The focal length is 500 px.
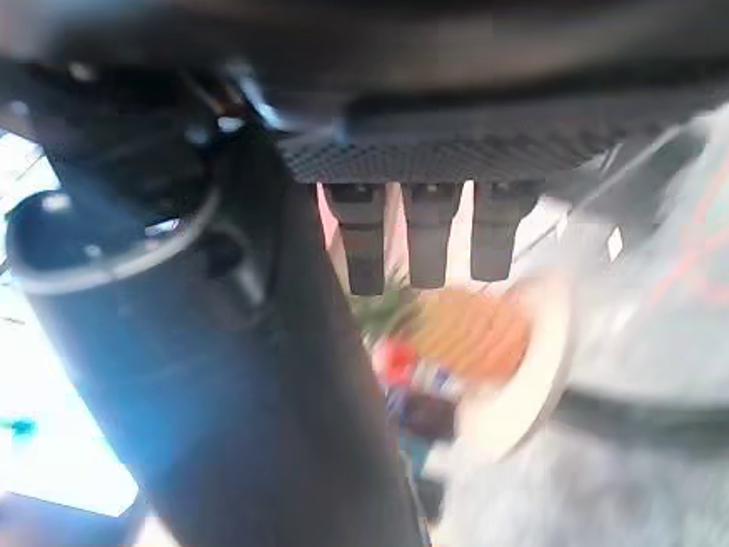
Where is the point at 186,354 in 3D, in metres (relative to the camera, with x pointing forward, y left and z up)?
(0.052, 0.018, -0.008)

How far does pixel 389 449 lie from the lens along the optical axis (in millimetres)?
72

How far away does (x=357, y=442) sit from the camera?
0.064 m

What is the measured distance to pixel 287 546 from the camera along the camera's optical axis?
6.5 centimetres

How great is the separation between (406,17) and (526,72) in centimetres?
1.3

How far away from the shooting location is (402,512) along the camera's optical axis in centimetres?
7.5

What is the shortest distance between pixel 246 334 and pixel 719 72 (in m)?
0.054

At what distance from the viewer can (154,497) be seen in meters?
0.059

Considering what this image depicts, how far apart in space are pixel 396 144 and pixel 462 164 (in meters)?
0.021

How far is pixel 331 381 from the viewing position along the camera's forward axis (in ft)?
0.196

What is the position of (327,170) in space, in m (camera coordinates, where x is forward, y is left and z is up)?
(0.076, 0.005, 0.015)

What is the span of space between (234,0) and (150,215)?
0.069ft

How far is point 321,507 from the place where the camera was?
2.50 inches

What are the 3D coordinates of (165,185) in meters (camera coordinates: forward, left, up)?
(0.052, 0.020, 0.009)

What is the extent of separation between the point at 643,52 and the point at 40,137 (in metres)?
0.058

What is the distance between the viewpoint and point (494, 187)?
0.398ft

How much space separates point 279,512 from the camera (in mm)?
62
